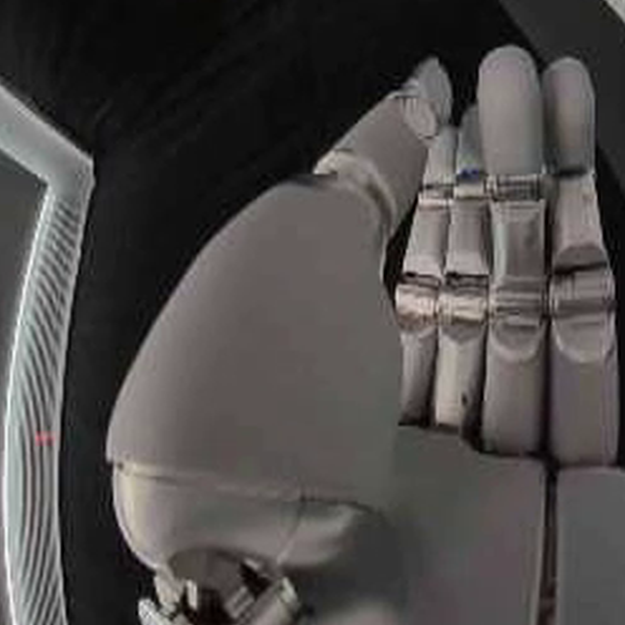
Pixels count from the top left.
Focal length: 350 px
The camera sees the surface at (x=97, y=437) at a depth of 49.5 inches.
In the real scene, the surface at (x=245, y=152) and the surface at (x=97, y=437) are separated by 42.7 inches, point to point.
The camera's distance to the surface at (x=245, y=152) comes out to 37.6 inches.
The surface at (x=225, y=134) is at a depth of 39.8 inches.
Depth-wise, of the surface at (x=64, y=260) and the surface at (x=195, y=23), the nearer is the surface at (x=195, y=23).
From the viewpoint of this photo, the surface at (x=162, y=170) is 46.1 inches away.
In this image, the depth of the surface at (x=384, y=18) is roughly 29.8 inches.
